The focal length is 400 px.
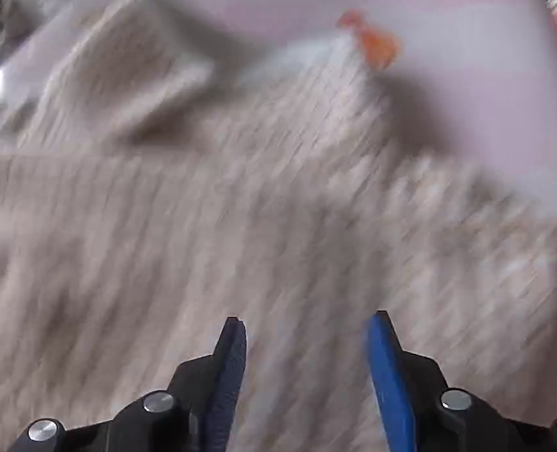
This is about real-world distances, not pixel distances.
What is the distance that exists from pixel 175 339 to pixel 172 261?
35 mm

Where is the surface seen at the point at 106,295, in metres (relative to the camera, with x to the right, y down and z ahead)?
(-0.079, 0.031, 0.169)

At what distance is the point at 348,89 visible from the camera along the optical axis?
22.4cm

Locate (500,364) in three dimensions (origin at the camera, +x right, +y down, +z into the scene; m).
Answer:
(0.084, 0.053, 0.130)

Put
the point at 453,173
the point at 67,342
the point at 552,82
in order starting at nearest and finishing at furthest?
the point at 67,342 < the point at 453,173 < the point at 552,82

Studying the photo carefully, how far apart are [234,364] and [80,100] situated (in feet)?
0.820

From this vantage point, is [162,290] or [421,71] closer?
[162,290]

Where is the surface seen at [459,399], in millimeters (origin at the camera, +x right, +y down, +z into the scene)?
(37, 36, 72)

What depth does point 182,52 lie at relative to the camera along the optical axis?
0.265 metres

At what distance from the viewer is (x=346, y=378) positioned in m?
0.140

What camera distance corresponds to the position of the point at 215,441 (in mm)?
72

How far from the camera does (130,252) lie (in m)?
0.178

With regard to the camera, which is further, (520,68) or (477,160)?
(520,68)

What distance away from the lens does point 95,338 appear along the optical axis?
15.7 cm

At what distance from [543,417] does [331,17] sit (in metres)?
0.351

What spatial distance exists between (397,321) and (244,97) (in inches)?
6.70

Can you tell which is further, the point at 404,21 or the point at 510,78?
the point at 404,21

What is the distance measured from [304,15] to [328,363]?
320mm

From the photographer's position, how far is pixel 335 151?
209 mm

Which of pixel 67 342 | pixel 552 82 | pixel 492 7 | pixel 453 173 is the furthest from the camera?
pixel 492 7

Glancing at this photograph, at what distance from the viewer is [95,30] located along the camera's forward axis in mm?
260

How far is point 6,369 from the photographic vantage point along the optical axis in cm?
15.2

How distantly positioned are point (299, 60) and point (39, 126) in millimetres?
206
